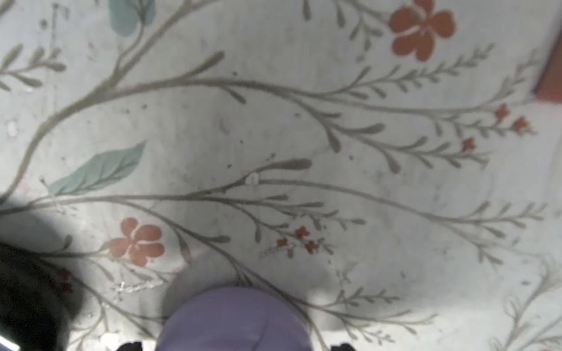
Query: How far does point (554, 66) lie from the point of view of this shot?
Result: about 8 centimetres
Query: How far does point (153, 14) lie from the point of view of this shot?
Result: about 7 centimetres
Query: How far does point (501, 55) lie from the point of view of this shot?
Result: about 8 centimetres
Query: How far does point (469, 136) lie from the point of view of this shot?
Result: about 9 centimetres
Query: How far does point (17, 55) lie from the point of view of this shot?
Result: about 6 centimetres
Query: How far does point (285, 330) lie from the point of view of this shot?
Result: about 9 centimetres
